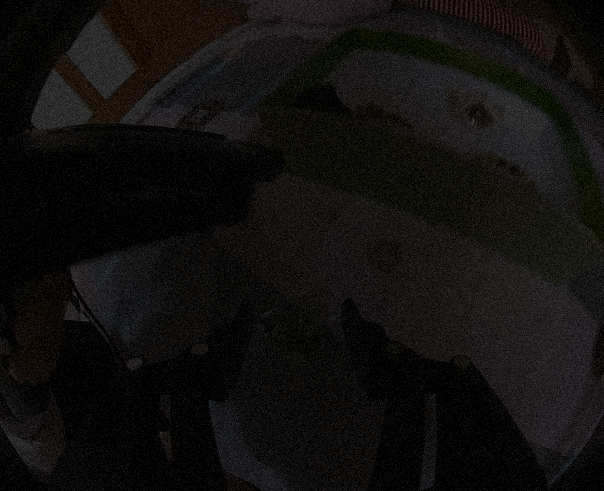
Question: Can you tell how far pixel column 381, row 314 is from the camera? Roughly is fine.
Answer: Approximately 5 in

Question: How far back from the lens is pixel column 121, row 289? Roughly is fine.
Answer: Approximately 8 in

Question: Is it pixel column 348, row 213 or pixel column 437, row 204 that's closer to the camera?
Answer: Pixel column 437, row 204

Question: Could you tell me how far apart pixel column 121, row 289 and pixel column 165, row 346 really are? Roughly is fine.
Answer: Approximately 4 in

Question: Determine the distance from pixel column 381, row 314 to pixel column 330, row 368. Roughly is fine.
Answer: Approximately 2 in

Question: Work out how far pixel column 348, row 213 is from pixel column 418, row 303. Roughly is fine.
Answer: Approximately 3 in

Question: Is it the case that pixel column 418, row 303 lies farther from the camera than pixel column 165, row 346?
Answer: No

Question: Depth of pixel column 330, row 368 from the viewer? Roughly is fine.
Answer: Approximately 5 in

